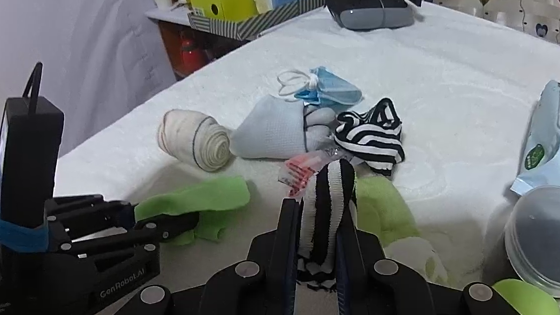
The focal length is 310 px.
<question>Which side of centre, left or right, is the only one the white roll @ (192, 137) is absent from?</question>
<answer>right</answer>
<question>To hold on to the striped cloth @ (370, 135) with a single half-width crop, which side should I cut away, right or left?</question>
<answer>left</answer>
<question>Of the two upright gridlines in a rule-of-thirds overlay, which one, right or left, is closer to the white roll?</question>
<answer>left</answer>
